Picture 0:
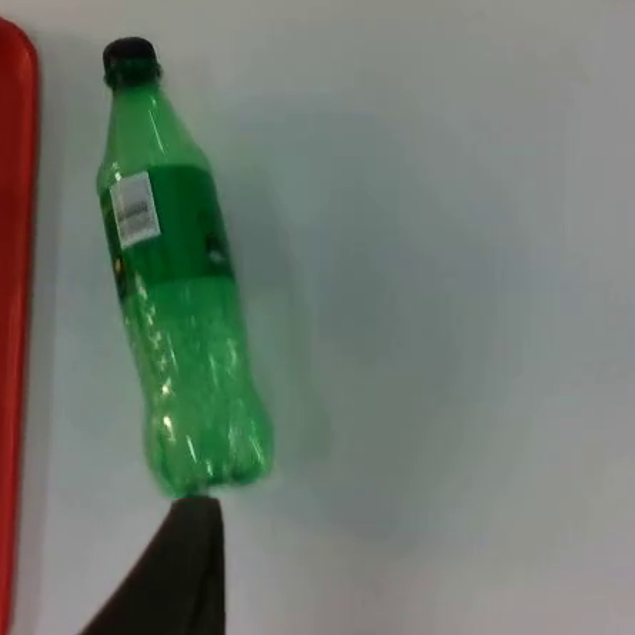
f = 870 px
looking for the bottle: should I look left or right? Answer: left
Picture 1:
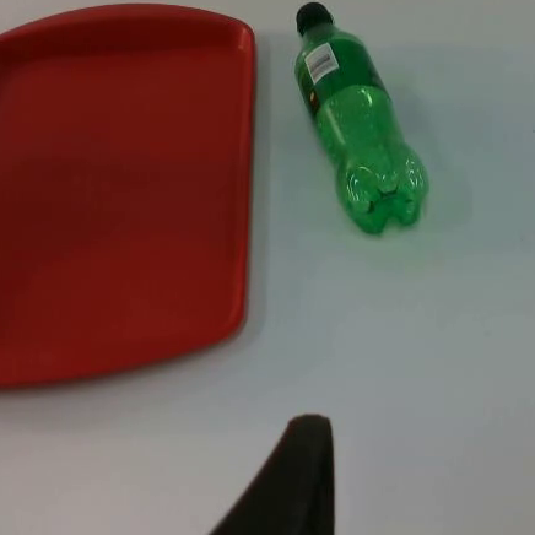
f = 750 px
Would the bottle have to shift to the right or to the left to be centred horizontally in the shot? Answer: left
